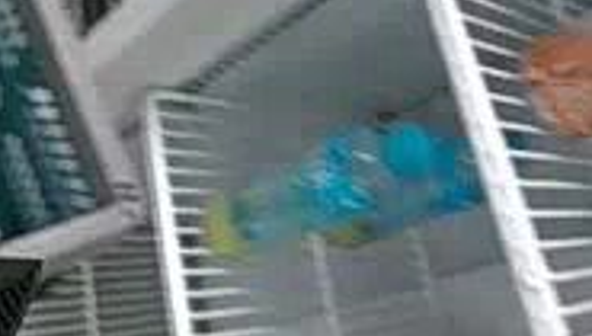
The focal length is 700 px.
1. Which lies at the greater depth: pixel (344, 75) or pixel (305, 14)?
(A) pixel (344, 75) (B) pixel (305, 14)
(A) pixel (344, 75)
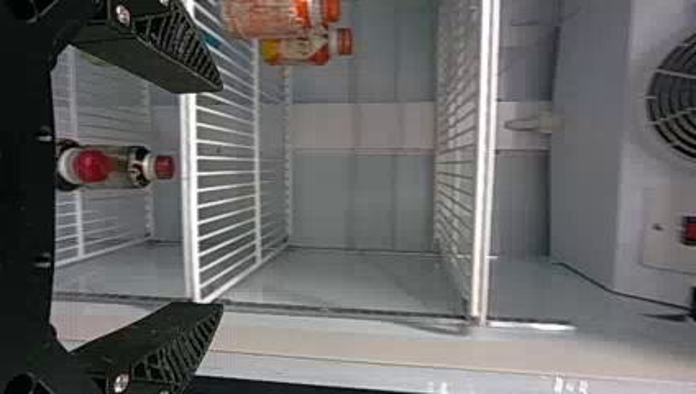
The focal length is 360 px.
2. Which lies at the greater depth: pixel (383, 279) or pixel (247, 215)?
(A) pixel (247, 215) (B) pixel (383, 279)
(A) pixel (247, 215)
